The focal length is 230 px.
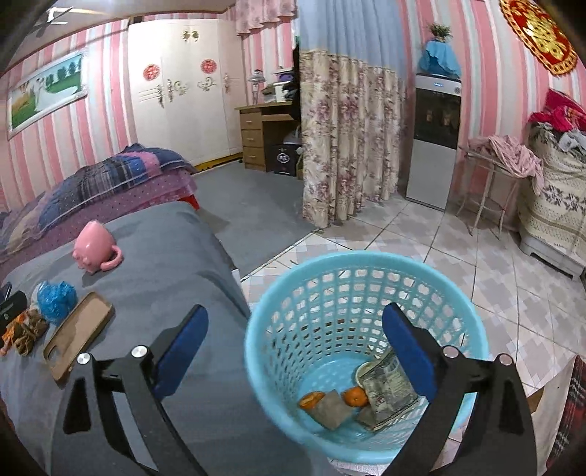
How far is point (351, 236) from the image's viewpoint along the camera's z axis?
4.031 feet

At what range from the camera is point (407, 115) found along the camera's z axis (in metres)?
1.438

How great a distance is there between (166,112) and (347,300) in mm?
2746

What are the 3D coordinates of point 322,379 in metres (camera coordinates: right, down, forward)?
(0.053, 0.254, 0.355)

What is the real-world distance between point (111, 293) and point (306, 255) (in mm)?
926

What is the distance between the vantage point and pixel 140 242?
13.60 inches

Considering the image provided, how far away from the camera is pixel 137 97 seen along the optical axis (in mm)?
1633

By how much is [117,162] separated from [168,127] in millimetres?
1271

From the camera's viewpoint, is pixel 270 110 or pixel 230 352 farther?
pixel 270 110

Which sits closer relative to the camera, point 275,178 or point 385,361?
point 385,361

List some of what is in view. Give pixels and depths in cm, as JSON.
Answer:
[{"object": "floral curtain", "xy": [348, 136], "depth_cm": 103.8}, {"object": "light blue basket", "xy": [366, 293], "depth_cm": 31.0}, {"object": "printed wrapper", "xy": [388, 385], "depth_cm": 27.7}, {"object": "grey-covered table", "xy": [165, 264], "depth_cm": 29.6}]

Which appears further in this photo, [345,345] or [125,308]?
[345,345]

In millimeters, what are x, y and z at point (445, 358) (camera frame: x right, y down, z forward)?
(55, 43, 60)

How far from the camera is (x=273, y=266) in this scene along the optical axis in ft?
3.463

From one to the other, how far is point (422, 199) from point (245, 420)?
1809 mm

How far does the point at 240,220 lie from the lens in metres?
1.453

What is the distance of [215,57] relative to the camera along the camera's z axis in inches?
80.64

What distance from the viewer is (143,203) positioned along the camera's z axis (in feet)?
3.475
